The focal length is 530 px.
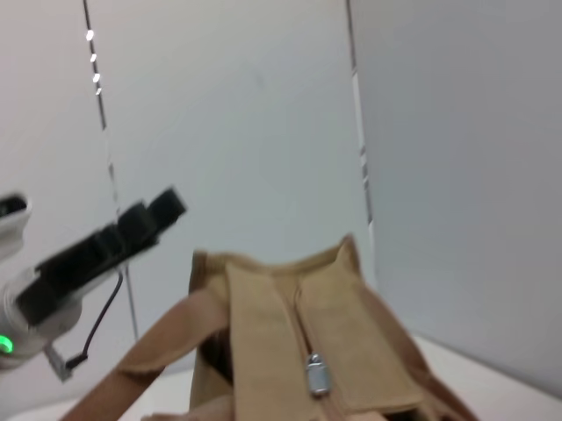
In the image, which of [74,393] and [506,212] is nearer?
[506,212]

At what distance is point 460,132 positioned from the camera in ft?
2.240

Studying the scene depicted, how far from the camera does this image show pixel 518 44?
57.0cm

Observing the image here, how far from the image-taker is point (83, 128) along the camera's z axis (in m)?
0.756

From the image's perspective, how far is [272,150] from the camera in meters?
0.864

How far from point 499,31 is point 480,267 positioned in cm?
29.4

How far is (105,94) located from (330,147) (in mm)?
363

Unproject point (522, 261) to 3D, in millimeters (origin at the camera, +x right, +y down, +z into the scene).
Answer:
(277, 59, 631)

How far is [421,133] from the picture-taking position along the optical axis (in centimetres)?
75.9

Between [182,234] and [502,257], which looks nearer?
[502,257]

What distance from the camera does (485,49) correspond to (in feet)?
2.021

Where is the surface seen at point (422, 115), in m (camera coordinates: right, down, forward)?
(0.190, -0.135, 0.747)

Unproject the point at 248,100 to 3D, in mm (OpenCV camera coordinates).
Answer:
(-60, -177, 843)

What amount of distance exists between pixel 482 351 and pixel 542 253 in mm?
193

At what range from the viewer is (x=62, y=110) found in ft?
2.441

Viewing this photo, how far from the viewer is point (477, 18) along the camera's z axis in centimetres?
61.8

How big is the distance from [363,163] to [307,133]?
0.376 feet

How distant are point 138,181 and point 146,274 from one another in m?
0.142

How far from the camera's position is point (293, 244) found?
0.891 meters

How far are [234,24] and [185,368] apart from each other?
54.3 cm

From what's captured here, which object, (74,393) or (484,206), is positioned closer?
(484,206)
